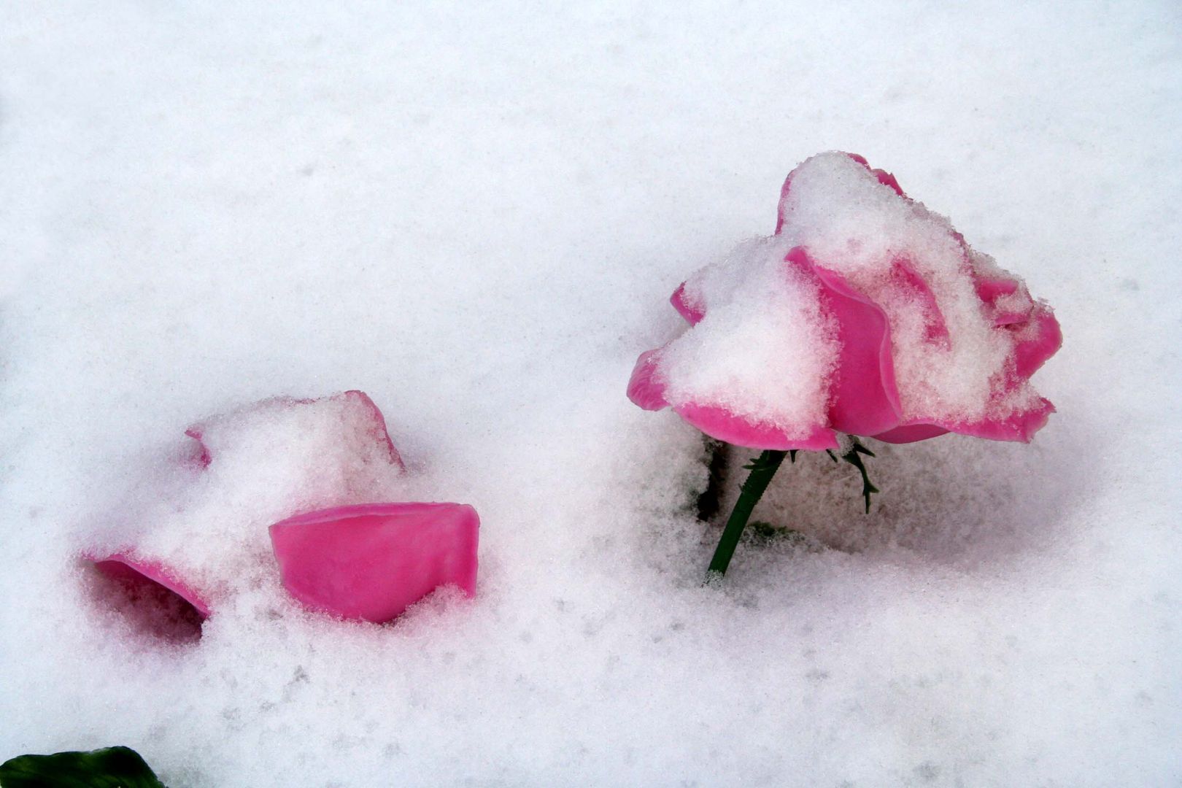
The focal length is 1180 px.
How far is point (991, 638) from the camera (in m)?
0.26
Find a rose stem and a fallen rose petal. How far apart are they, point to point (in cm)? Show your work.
Rose stem: pixel (743, 508), depth ≈ 26.0 cm
Fallen rose petal: pixel (148, 576), depth ≈ 25.2 cm
Offset across the image ≈ 12.8 cm
Depth offset = 26.0 − 25.2 = 0.8 cm
Straight-line distance = √(offset across the image² + depth offset²) = √(12.8² + 0.8²) = 12.8 cm
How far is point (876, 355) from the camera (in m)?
0.22
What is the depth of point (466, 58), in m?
0.36
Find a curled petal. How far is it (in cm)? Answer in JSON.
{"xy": [377, 555], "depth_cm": 23.8}
